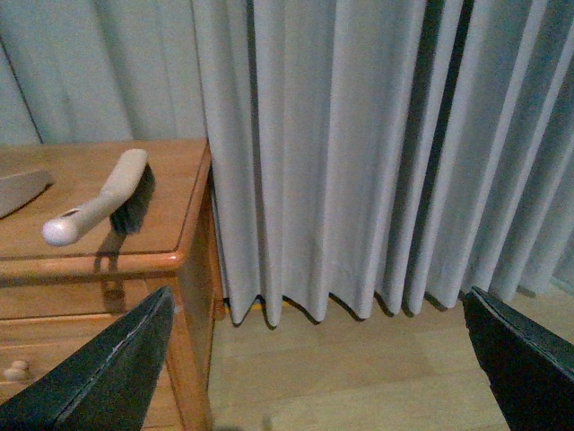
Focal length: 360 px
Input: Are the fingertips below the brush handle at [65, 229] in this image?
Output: Yes
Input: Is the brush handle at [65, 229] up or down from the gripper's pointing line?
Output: Down
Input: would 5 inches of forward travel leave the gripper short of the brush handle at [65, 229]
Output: Yes
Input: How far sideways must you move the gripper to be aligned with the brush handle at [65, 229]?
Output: 7.0 inches to the left
